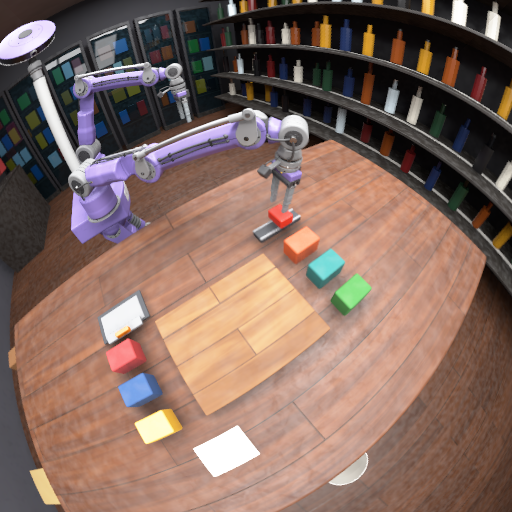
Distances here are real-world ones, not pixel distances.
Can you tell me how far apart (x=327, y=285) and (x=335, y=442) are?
41.4cm

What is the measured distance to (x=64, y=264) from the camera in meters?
1.754

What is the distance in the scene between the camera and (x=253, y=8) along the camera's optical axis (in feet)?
4.459

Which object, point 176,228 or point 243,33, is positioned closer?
point 176,228

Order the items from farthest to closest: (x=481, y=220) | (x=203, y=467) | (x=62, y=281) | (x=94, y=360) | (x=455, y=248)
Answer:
(x=62, y=281), (x=481, y=220), (x=455, y=248), (x=94, y=360), (x=203, y=467)

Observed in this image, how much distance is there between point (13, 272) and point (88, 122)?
3034mm

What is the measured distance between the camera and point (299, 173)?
1.706 feet

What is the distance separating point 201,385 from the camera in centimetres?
43.5

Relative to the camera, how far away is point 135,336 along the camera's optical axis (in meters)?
0.529

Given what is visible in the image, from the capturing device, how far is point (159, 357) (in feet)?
1.629

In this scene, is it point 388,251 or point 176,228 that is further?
point 176,228

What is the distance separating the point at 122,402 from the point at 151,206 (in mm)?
2022

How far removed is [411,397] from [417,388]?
3.0 centimetres

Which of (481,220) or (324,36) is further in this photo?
(324,36)

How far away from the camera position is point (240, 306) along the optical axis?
541mm

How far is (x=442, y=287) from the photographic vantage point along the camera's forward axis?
533mm

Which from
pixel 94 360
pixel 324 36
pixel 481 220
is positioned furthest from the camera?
pixel 324 36

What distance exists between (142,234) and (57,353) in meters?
0.554

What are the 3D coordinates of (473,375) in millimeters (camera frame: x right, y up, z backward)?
(1650, -907, -897)

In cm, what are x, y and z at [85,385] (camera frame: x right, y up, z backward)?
(-50.9, -38.7, -43.7)

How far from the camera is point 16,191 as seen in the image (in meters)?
1.538

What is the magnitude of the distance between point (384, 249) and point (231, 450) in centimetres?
71.3

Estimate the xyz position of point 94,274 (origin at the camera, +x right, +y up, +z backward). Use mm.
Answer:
(-593, -68, -657)
